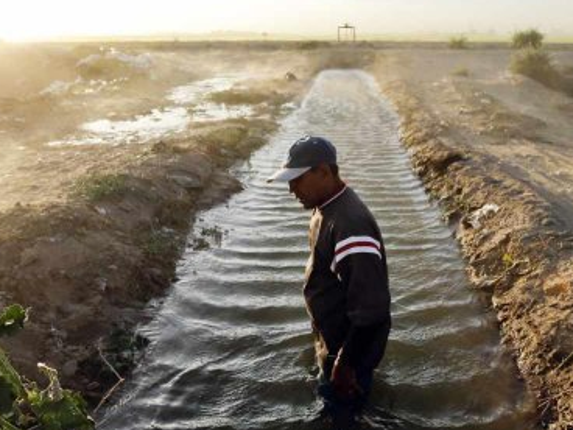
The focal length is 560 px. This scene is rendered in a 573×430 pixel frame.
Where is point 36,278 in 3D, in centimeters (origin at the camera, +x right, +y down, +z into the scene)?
(-245, 63, 578)

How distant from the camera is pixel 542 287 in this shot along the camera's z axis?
5.51 m

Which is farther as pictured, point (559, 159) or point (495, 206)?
point (559, 159)

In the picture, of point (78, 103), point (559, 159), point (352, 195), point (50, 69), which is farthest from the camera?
point (50, 69)

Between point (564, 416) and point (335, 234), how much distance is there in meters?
2.36

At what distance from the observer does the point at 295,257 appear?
7.41 meters

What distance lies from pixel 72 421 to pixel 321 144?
6.94 ft

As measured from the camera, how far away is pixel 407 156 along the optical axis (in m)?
12.9

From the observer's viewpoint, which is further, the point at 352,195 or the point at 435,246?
the point at 435,246

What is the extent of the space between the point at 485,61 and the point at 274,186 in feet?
87.2

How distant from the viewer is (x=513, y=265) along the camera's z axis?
6.14 m

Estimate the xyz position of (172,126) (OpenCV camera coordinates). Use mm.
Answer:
(-3080, -2386, 15810)

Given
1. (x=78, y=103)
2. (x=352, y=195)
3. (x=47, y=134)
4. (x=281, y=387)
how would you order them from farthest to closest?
(x=78, y=103), (x=47, y=134), (x=281, y=387), (x=352, y=195)

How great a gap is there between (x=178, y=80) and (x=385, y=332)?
90.1 feet

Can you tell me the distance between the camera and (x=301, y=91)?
25.2 meters

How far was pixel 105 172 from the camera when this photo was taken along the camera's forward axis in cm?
901

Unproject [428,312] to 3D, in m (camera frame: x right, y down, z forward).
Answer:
(1.55, 1.06, 5.94)

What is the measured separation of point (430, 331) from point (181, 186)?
5.20 metres

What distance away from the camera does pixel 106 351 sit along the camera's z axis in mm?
5267

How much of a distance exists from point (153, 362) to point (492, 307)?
11.7 ft

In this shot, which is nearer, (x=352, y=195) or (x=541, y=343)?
(x=352, y=195)

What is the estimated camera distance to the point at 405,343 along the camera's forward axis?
5.33m

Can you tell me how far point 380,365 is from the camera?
498cm
